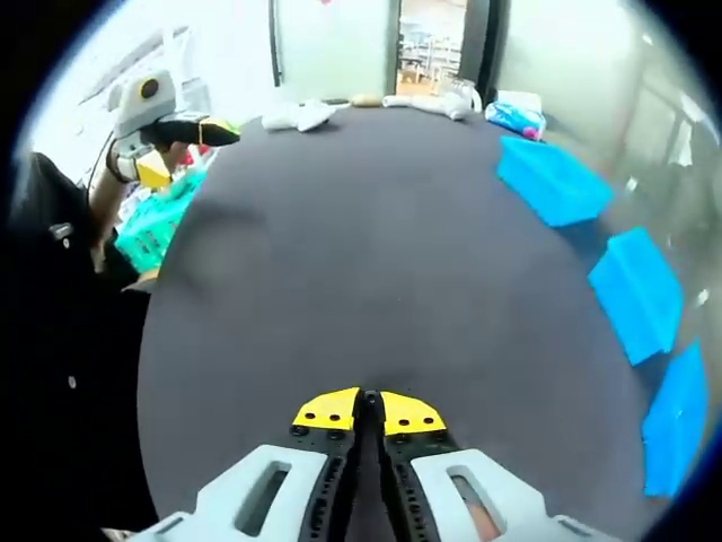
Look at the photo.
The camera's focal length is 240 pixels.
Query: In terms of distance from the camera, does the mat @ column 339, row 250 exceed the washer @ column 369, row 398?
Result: yep
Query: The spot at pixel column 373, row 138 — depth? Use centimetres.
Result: 31 centimetres
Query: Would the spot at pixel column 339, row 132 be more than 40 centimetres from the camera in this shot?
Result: nope
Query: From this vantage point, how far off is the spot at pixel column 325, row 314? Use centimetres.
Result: 15 centimetres
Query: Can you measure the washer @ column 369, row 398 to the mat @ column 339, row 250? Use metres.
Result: 0.11 metres
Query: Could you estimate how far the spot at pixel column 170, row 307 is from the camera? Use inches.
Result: 6 inches
